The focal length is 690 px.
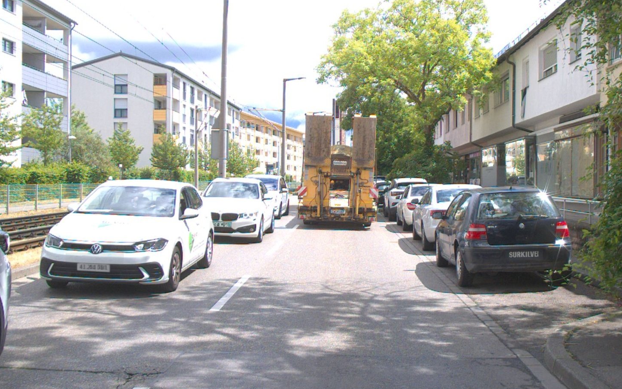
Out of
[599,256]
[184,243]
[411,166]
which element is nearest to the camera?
[599,256]

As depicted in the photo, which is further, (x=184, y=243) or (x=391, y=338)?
(x=184, y=243)

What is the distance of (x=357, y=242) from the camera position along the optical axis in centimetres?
1786

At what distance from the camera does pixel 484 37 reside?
31273mm

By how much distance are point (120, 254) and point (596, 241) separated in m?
5.78

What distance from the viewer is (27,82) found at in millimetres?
50379

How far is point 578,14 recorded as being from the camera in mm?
5620

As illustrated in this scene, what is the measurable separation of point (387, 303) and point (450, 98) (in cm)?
2632

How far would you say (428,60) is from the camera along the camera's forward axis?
28.7 metres

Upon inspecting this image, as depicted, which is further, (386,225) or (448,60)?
(448,60)

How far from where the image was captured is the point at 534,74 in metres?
26.8

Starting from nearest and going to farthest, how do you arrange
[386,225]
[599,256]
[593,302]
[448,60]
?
[599,256] < [593,302] < [386,225] < [448,60]

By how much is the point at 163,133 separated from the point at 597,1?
7132cm

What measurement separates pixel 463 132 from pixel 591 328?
123 ft

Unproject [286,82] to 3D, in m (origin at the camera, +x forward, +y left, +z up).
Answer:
(60.06, 2.09, 9.26)

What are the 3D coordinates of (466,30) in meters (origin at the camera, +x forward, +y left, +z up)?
(31.87, -7.24, 7.28)

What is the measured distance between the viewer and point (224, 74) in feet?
102

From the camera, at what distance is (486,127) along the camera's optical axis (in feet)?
118

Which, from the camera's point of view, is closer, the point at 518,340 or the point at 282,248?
the point at 518,340

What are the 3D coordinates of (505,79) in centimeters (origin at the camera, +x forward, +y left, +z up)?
(3262, -931, 525)

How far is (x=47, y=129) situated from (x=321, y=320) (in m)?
40.7

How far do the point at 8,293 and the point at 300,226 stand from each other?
18.6 meters

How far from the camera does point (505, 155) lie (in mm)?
35731
